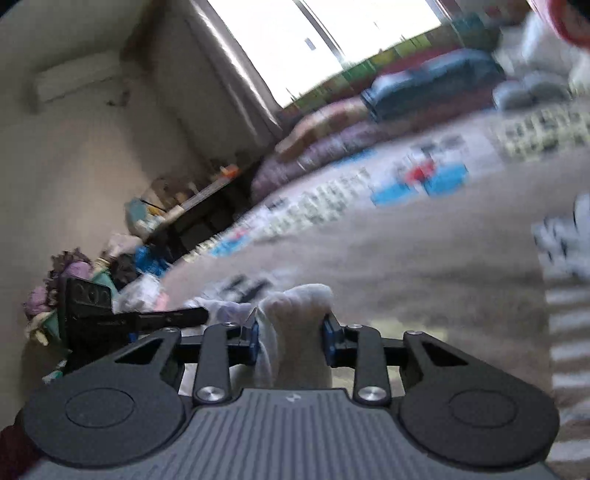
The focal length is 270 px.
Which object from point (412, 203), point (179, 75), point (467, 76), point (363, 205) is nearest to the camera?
point (412, 203)

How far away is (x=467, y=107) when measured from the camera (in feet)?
2.21

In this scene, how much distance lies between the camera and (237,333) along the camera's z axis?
9.3 cm

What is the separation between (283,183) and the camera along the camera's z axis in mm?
1283

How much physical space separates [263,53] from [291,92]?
0.34 meters

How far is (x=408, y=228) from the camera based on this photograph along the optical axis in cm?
31.6

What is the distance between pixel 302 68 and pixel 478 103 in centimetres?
113.6

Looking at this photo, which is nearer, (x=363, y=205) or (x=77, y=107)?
(x=363, y=205)

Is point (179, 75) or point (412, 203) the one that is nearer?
point (412, 203)

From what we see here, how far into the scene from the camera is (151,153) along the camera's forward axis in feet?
6.19

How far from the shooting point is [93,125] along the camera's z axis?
1536 millimetres

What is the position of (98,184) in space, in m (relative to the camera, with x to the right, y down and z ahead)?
(-1.376, -0.463, 1.560)

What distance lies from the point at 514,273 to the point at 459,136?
515mm

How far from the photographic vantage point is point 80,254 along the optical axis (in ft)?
3.66

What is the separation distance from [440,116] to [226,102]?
1.47 metres

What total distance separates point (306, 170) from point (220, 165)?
1.15 metres

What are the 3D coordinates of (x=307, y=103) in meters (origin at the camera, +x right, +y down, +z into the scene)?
(0.086, -0.843, 1.432)

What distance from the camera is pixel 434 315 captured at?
185 millimetres

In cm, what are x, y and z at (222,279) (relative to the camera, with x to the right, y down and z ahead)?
(-14.8, 6.2, 56.6)

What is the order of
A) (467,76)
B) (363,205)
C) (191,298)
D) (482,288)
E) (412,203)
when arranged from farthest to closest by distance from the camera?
(467,76) → (191,298) → (363,205) → (412,203) → (482,288)

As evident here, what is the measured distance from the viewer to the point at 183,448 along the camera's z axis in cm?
4.0

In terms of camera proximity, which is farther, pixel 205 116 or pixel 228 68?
pixel 205 116

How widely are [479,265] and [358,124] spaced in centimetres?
99.6
